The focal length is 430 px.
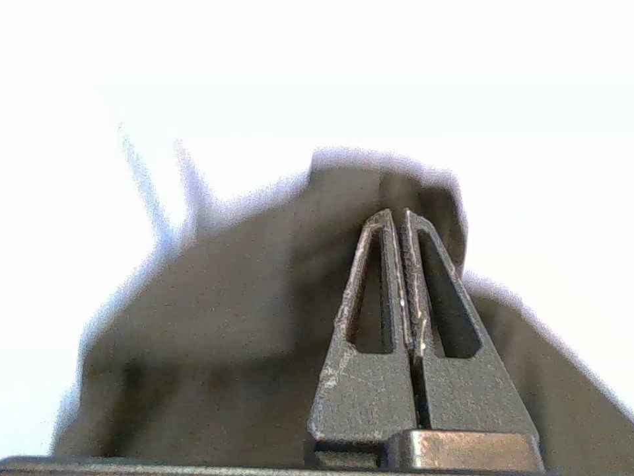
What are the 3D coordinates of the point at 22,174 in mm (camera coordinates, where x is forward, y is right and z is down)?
(216, -139, -30)

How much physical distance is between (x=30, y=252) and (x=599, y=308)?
10.08 inches

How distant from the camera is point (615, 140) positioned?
23.2 centimetres

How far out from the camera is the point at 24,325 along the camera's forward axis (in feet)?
0.586

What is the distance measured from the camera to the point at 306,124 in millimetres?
236

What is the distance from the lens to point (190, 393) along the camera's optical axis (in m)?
0.159

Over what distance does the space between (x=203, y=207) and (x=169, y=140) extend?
45mm

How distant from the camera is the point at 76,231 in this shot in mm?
202

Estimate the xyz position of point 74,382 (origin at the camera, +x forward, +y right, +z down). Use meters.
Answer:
(0.164, -0.088, 0.053)

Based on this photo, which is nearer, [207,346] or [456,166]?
[207,346]

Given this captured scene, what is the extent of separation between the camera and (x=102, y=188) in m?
0.214

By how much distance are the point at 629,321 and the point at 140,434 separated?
0.684 feet

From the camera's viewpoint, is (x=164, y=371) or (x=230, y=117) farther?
(x=230, y=117)

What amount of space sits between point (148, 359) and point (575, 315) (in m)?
0.180

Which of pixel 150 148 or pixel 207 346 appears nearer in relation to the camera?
pixel 207 346

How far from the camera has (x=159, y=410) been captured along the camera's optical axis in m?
0.155

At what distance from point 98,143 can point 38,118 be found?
0.118 ft

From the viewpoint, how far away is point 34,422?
0.160m

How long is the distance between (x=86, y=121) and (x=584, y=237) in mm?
264

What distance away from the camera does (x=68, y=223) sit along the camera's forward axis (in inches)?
8.01

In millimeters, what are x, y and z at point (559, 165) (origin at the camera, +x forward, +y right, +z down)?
(225, 136, -41)
